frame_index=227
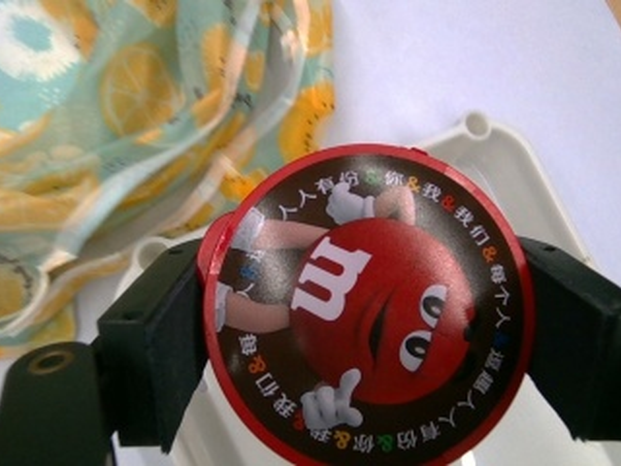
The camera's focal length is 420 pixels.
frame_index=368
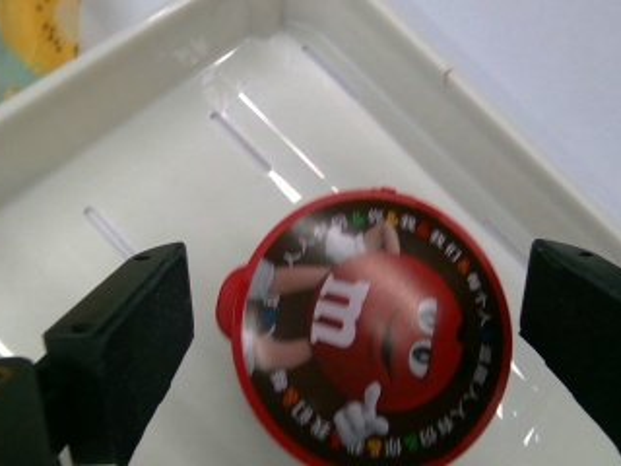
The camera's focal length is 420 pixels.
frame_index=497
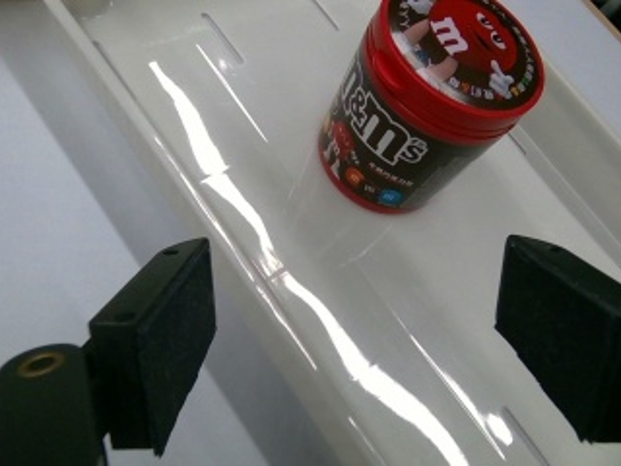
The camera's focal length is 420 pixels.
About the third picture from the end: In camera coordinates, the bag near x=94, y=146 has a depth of 17.8 cm.
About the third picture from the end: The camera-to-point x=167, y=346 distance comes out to 6.7 cm.
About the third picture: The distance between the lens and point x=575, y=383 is 7.4 cm.
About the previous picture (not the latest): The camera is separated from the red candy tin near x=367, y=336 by 10.0 cm.
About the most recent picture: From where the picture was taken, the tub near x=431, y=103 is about 13.9 cm away.
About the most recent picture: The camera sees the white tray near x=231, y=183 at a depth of 18.4 cm.
